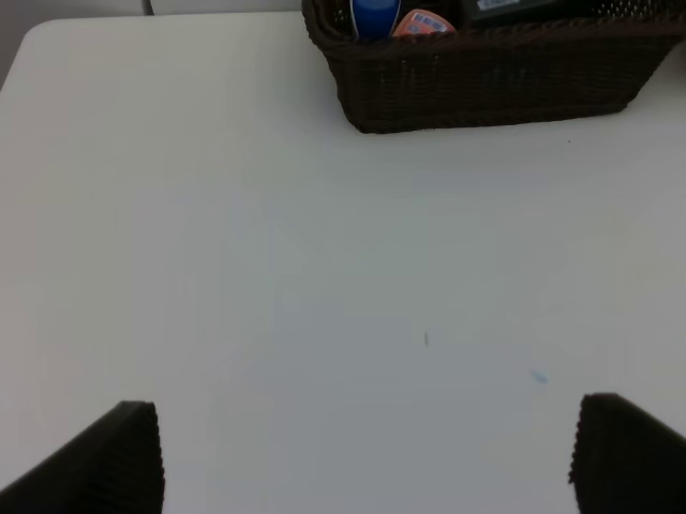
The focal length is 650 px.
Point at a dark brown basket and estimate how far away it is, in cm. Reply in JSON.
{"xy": [582, 66], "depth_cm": 45.4}
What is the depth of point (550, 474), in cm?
35.3
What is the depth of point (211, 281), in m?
0.423
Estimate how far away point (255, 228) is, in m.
0.448
